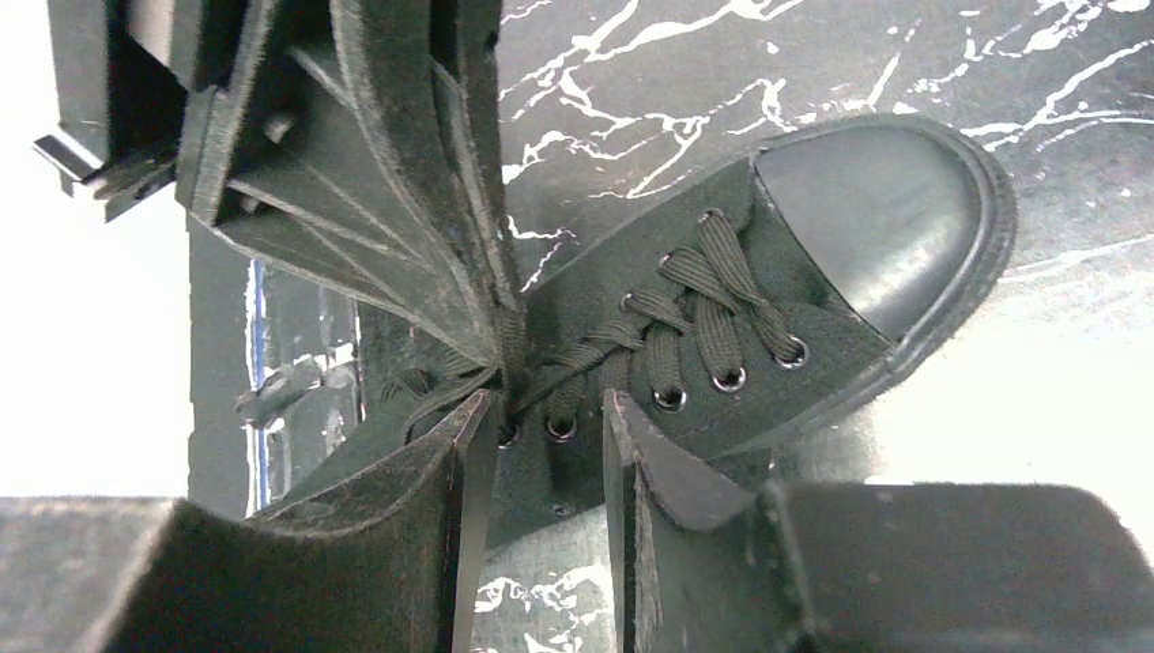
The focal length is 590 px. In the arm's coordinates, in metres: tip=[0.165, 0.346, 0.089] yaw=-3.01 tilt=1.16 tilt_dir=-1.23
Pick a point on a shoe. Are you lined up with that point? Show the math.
Shoe: at (817, 259)
Where the gripper would land if lowered vertically: (579, 410)
Offset right in the image: about 0.065 m
Offset up in the image: about 0.037 m
Image right, in the arm's axes = (cos(yaw), sin(yaw)) = (cos(-3.01), sin(-3.01)) = (-0.991, -0.131)
Image up, in the arm's axes = (-sin(yaw), cos(yaw)) = (0.131, -0.991)
Move = offset right * image right + offset up * image up = 0.065 * (-0.991, -0.131) + 0.037 * (0.131, -0.991) = (-0.060, -0.045) m
Target = tip + move = (0.165, 0.346) + (-0.060, -0.045) = (0.105, 0.301) m
Length of the move = sqrt((-0.060)^2 + (-0.045)^2) = 0.075 m
Lined up (within 0.02 m)? 0.075 >= 0.02, so no
